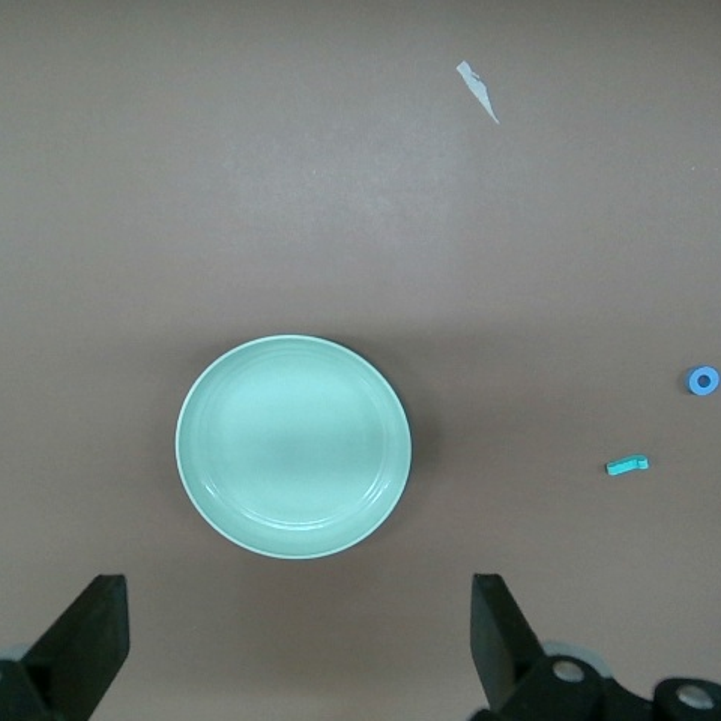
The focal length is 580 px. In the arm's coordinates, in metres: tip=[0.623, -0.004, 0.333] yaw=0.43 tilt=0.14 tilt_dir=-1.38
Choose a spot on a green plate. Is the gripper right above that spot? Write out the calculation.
Green plate: at (292, 427)
Spot straight below the gripper: (338, 355)
Offset right in the picture ≈ -0.041 m
Offset up in the picture ≈ -0.066 m
Picture right, in the arm's axes = (cos(yaw), sin(yaw)) = (cos(0.43), sin(0.43)) = (0.909, 0.417)
Picture up, in the arm's axes = (-sin(yaw), cos(yaw)) = (-0.417, 0.909)
Move = offset right * picture right + offset up * picture up = -0.041 * (0.909, 0.417) + (-0.066) * (-0.417, 0.909) = (-0.010, -0.077) m
Target = tip + move = (0.623, -0.004) + (-0.010, -0.077) = (0.613, -0.081) m
Length of the move = sqrt((-0.010)^2 + (-0.077)^2) = 0.078 m
Lined up (within 0.02 m)? 0.078 >= 0.02, so no
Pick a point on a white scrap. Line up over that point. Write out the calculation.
White scrap: at (472, 78)
Spot straight below the gripper: (338, 355)
Offset right in the picture ≈ 0.110 m
Offset up in the picture ≈ 0.215 m
Picture right, in the arm's axes = (cos(yaw), sin(yaw)) = (cos(0.43), sin(0.43)) = (0.909, 0.417)
Picture up, in the arm's axes = (-sin(yaw), cos(yaw)) = (-0.417, 0.909)
Move = offset right * picture right + offset up * picture up = 0.110 * (0.909, 0.417) + 0.215 * (-0.417, 0.909) = (0.010, 0.241) m
Target = tip + move = (0.623, -0.004) + (0.010, 0.241) = (0.633, 0.237) m
Length of the move = sqrt(0.010^2 + 0.241^2) = 0.241 m
Lined up to begin with (within 0.02 m)? 0.241 >= 0.02, so no
